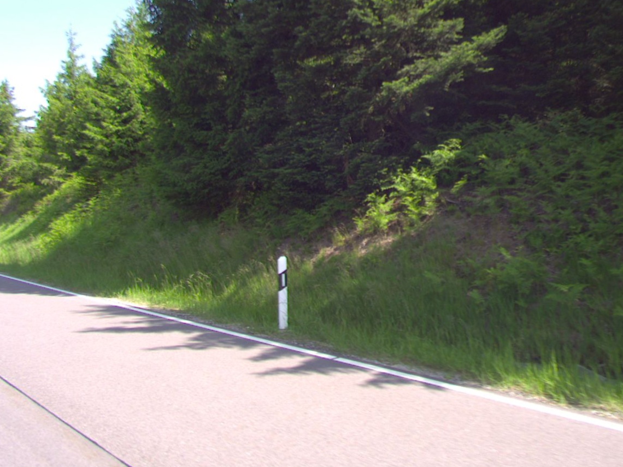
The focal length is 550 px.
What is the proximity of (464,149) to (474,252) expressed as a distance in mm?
4205

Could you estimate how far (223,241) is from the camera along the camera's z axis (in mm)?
14609

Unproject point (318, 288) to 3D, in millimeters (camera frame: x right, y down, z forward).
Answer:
(158, 962, 10068)

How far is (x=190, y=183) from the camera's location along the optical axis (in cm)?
1516

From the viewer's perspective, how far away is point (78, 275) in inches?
648

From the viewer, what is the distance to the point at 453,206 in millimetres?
10253

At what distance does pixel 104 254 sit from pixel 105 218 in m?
2.83

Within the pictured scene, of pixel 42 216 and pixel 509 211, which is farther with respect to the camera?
pixel 42 216

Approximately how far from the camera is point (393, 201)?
36.7ft

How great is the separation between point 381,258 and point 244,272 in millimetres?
3811

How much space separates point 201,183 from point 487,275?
9370mm

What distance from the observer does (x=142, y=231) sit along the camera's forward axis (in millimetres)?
18904

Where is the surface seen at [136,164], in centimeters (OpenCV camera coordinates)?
(-785, -306, 2583)

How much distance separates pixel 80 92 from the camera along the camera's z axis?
39.1 meters

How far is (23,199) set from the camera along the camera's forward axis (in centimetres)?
4077

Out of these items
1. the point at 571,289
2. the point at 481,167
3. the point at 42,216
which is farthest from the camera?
the point at 42,216

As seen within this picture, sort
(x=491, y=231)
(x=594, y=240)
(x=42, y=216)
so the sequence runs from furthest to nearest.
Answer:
(x=42, y=216), (x=491, y=231), (x=594, y=240)

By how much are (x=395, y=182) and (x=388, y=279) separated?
304 cm

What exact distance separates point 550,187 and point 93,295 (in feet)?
32.7

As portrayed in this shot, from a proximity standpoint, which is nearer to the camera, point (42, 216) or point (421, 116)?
point (421, 116)

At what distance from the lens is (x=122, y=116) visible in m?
26.6

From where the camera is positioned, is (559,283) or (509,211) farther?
(509,211)

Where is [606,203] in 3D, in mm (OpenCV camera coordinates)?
(4769, -469, 8321)
